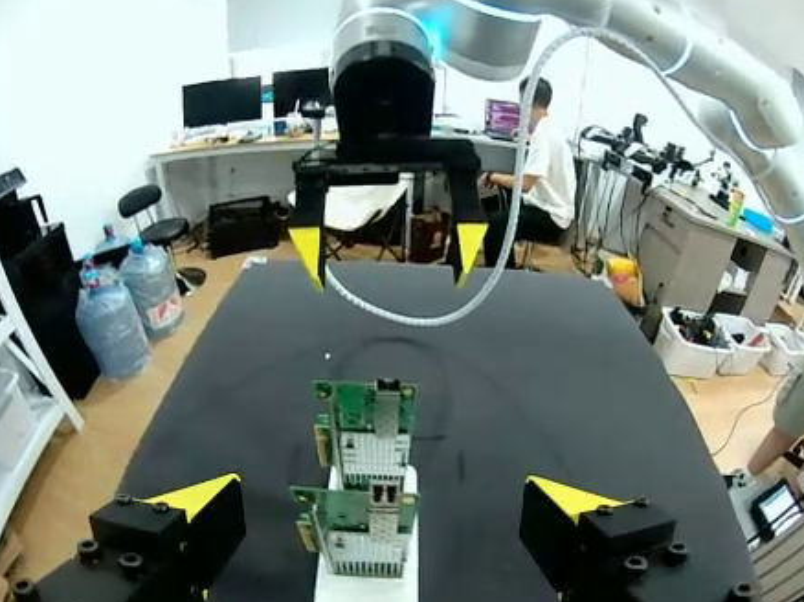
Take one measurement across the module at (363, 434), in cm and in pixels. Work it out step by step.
True span ≈ 6.6 cm
Edges: (316, 434), (410, 434)
Apparent span = 410 − 316 = 94 px
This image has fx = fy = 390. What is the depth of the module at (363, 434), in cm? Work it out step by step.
Depth = focal length × true span / apparent span = 390 × 6.6 / 94 = 27.4 cm
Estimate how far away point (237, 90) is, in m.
2.244
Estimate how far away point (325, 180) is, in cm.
25.5
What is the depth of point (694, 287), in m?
1.494
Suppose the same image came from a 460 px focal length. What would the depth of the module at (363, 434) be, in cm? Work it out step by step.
Depth = focal length × true span / apparent span = 460 × 6.6 / 94 = 32.3 cm
